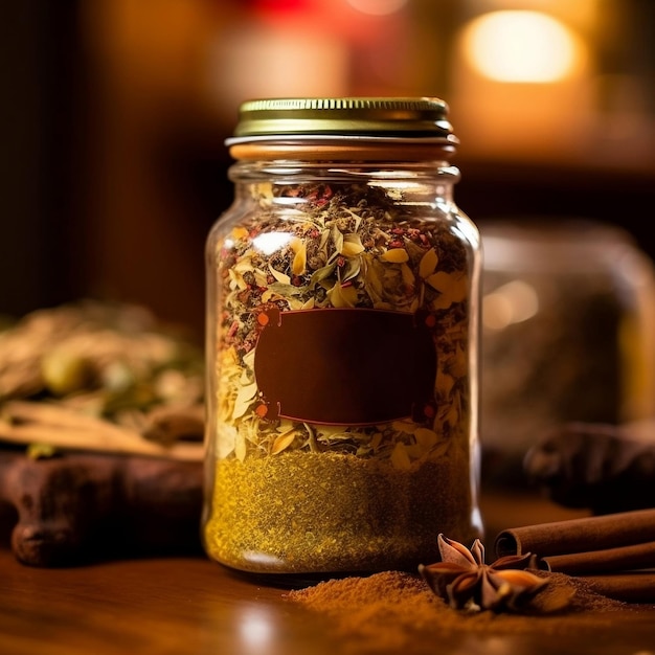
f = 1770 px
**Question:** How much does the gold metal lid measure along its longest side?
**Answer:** About 5.4 cm, I think.

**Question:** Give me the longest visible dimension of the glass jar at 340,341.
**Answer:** My estimate is 12.3 cm.

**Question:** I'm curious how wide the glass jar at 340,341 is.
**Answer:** It's about 6.8 cm across.

